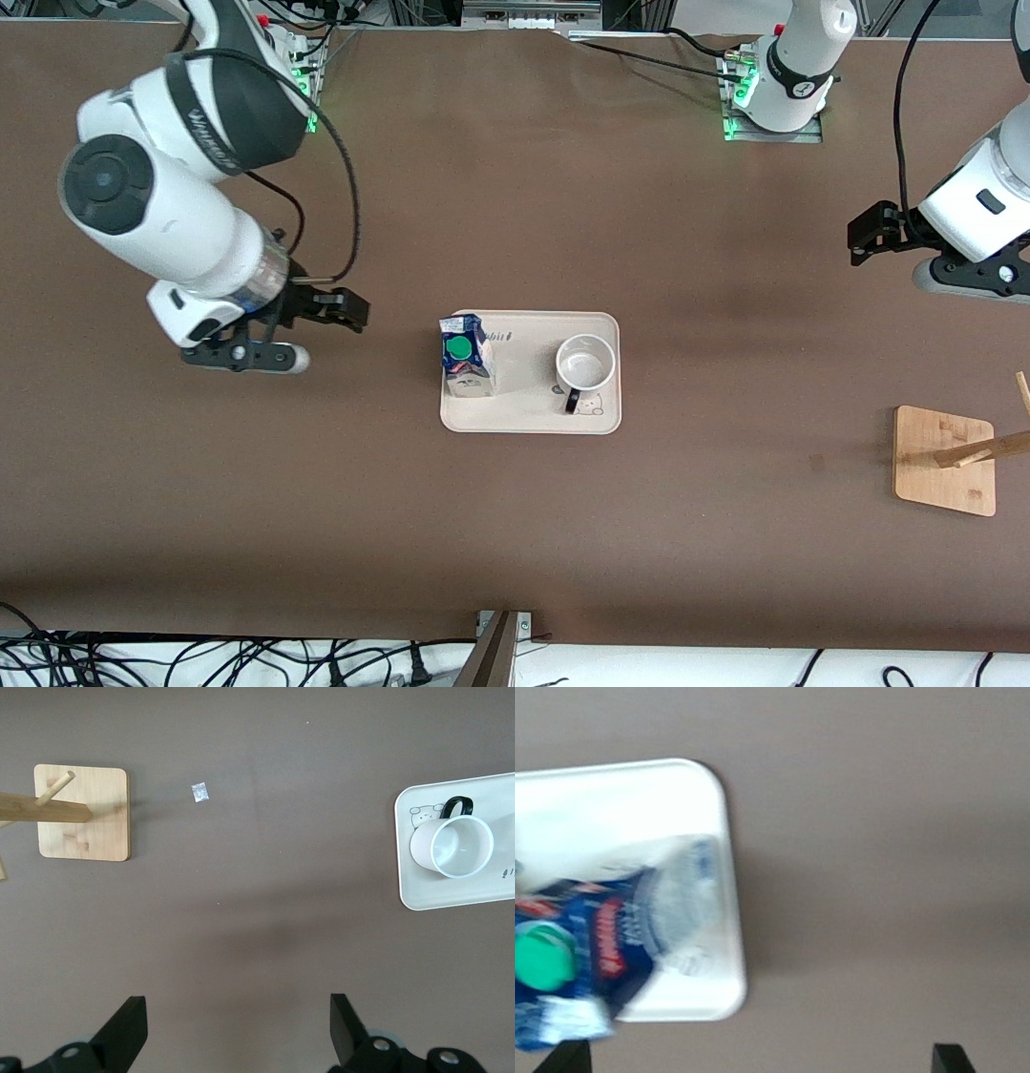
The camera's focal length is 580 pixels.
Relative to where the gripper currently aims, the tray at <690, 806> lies 7.8 cm to the left and 5.7 cm up.
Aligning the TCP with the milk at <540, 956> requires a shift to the left.
